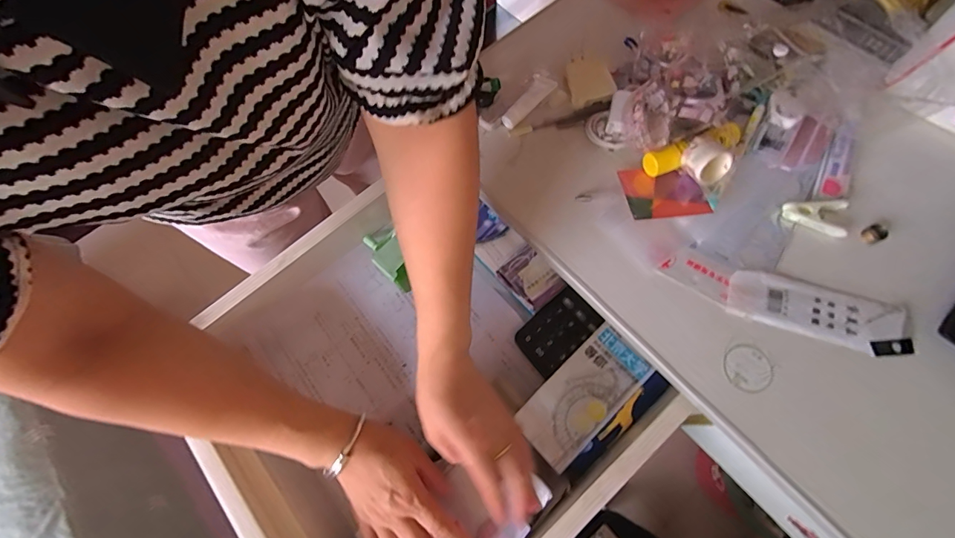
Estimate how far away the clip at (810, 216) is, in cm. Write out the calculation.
Edge pixels: (781, 206), (845, 209)
True size: about 6.3 cm
Size in pixels = sqrt((845 - 781)^2 + (209 - 206)^2) = 64 px
Focal length: about 420 px
Distance from the camera = focal length * true size / size in pixels = 420 * 6.3 / 64 = 41.3 cm
